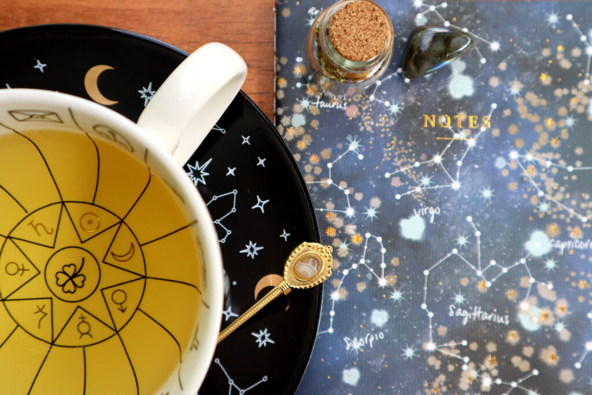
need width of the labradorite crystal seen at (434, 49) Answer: 0.7 in
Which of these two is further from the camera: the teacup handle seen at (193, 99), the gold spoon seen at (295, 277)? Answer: the gold spoon
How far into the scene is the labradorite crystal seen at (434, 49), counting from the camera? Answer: 9.1 in
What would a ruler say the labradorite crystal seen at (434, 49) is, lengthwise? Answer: 1.2 in
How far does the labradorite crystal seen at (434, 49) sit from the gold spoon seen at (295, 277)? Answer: 4.4 in
